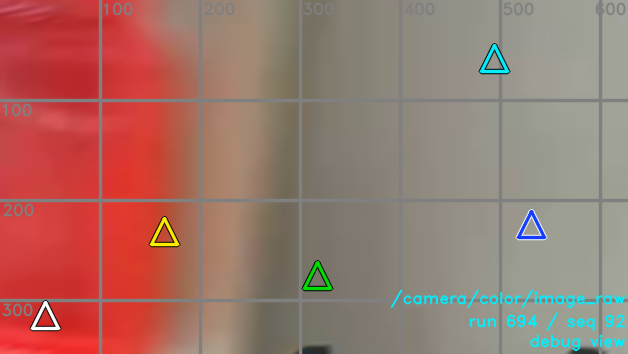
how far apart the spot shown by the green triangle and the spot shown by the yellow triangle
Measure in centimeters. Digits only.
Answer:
5.9
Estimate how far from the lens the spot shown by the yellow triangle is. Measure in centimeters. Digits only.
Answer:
23.3
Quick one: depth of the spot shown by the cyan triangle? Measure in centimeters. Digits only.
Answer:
25.0
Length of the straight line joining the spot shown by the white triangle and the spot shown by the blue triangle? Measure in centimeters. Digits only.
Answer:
16.8
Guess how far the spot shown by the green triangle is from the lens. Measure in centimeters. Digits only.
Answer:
26.2
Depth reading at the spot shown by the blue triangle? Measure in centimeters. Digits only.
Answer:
24.8
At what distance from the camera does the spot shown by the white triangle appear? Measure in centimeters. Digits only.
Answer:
24.3
